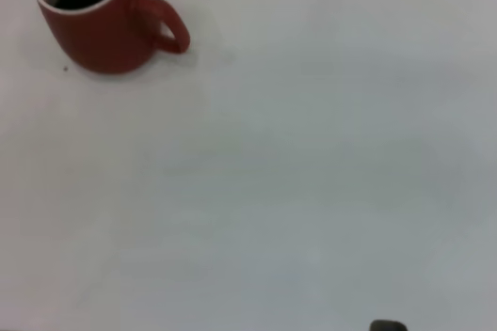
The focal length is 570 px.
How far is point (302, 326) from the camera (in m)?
0.452
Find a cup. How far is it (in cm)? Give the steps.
Location: (99, 34)
Opposite edges: (47, 23), (184, 23)
Size in pixels = 184 − 47 = 137 px
Actual size ≈ 11.3 cm
Depth = focal length × actual size ÷ size in pixels = 570 × 11.3 ÷ 137 = 47.0 cm
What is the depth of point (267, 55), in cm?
54.1
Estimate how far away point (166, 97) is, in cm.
53.2
